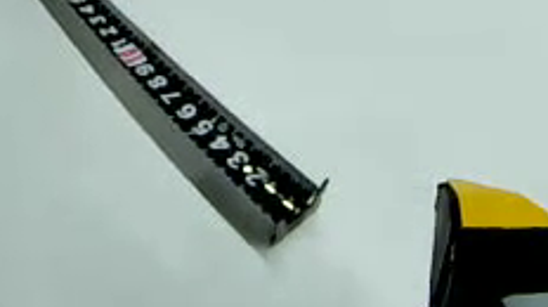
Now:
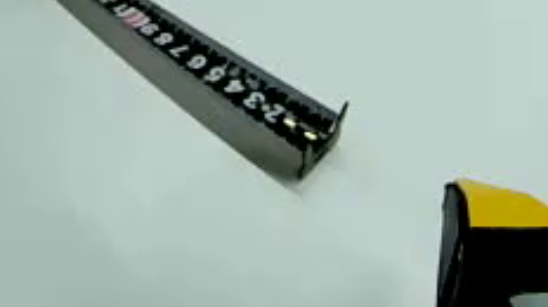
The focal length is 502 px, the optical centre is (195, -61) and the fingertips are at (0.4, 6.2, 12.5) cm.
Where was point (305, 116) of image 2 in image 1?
[286, 184]
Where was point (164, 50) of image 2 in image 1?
[155, 95]
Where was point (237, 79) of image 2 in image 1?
[224, 135]
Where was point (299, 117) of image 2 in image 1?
[280, 184]
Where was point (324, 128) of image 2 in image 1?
[302, 199]
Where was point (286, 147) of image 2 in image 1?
[261, 215]
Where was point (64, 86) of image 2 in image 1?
[60, 112]
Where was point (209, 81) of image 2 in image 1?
[195, 134]
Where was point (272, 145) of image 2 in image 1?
[248, 210]
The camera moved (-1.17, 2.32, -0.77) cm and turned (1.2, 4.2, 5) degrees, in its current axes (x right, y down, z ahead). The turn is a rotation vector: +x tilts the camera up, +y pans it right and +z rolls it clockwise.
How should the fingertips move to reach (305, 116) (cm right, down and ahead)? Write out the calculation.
In image 1: (286, 184)
Lens distortion: too large to triangulate
Depth by eye ≈ 16.9 cm
Right of the camera ≈ 4.0 cm
Down from the camera ≈ 6.4 cm
From the fingertips = (right, down, depth) − fingertips = (4.0, 6.4, 16.9) − (0.4, 6.2, 12.5) = (3.6, 0.2, 4.4) cm
Between the fingers? no
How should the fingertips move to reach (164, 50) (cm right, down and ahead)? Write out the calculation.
In image 1: (155, 95)
Lens distortion: small
Without the rotation = (155, 95) rotated by (-1.2, -4.2, -5) degrees = (132, 112)
Shift in y = 112 − 50 = 62 px
Pixels from centre = 112 − (-61) = 173 px
Depth = (focal length × move down − pixels from centre × move ahead) / shift = (502 × 2.32 − 173 × (-0.77)) / 62 = (1164.64 − (-133.21)) / 62 = 1297.85 / 62 = 20.9 cm
Right of the camera = (x − centre x) × depth / focal length = (164 − 195) × 20.9 / 502 = -1.3 cm
Down from the camera = (y − centre y) × depth / focal length = (50 − (-61)) × 20.9 / 502 = 4.6 cm
From the fingertips = (right, down, depth) − fingertips = (-1.3, 4.6, 20.9) − (0.4, 6.2, 12.5) = (-1.7, -1.6, 8.4) cm
Between the fingers? no
